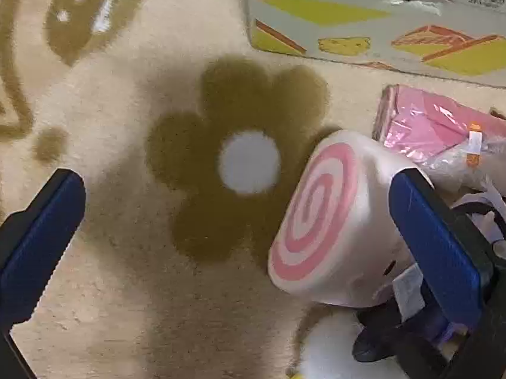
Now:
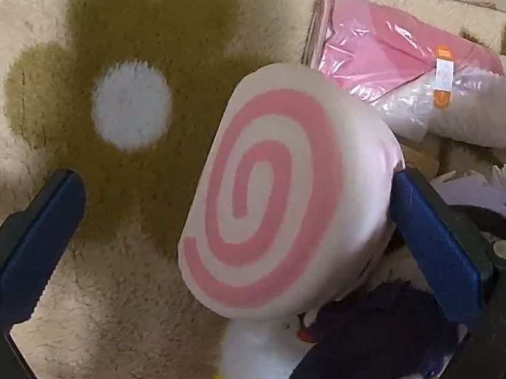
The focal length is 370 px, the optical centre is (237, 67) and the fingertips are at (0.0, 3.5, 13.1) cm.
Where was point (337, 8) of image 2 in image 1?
[400, 96]
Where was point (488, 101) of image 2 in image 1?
out of view
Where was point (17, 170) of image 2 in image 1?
[156, 205]
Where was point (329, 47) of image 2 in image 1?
[394, 123]
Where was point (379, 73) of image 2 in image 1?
[428, 142]
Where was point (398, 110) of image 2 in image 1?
[441, 168]
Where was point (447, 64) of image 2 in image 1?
[477, 135]
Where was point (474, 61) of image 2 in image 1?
[498, 132]
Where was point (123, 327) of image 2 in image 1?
[225, 330]
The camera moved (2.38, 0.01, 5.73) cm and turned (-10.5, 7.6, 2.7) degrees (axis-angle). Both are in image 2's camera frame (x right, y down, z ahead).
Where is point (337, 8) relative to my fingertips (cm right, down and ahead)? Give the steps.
Match in image 1: (400, 96)
Lens distortion: too large to triangulate
Depth ≈ 13.8 cm
Right of the camera ≈ 3.9 cm
Down from the camera ≈ -2.3 cm
Offset = (right, down, depth) − fingertips = (3.9, -2.3, 13.8) − (0.0, 3.5, 13.1) = (3.9, -5.8, 0.7) cm
Between the fingers? no
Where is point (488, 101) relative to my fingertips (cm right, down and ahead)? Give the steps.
Match in image 1: out of view, so can't triangulate
Depth ≈ 13.6 cm
Right of the camera ≈ 11.2 cm
Down from the camera ≈ 1.5 cm
Offset = (right, down, depth) − fingertips = (11.2, 1.5, 13.6) − (0.0, 3.5, 13.1) = (11.2, -2.0, 0.5) cm
Between the fingers? no
